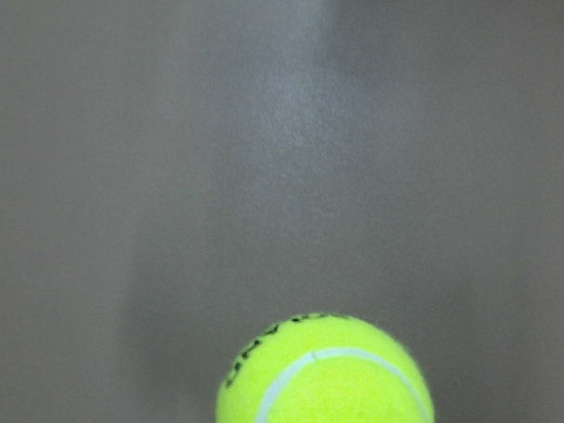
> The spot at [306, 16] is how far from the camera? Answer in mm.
225 millimeters
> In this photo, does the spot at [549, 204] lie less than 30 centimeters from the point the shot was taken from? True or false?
true
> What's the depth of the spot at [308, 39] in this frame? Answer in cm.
22.2 centimeters
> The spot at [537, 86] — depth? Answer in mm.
223 millimeters
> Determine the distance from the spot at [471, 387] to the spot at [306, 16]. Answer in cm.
19.5 centimeters
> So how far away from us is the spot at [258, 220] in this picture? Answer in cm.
19.8 centimeters
